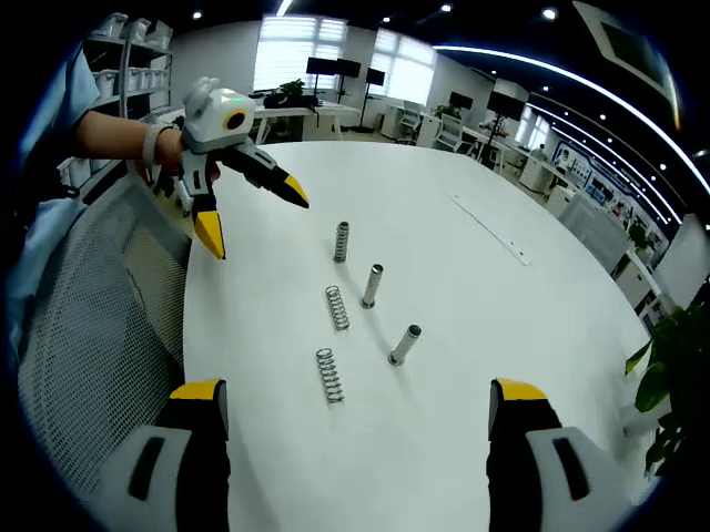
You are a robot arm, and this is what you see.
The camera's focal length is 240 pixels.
What's the distance from my viewpoint to the loose spring at (325, 375)?
203mm
Which is further off, point (517, 205) or point (161, 264)?
Point (517, 205)
Please compute the straight-line distance between point (517, 205) and the loose spring at (325, 375).
823mm
Depth check: is point (188, 154) in front of point (426, 145) from the camera's point of view? Write 1 for yes and 0 for no.
1
Point (497, 241) vs point (373, 286): is the first one farther from the camera? Write 1 for yes and 0 for no.
1
Judging from the image, how far is point (426, 145) from point (161, 264)?
3885mm
What is the distance between the camera and point (501, 325)?
283mm
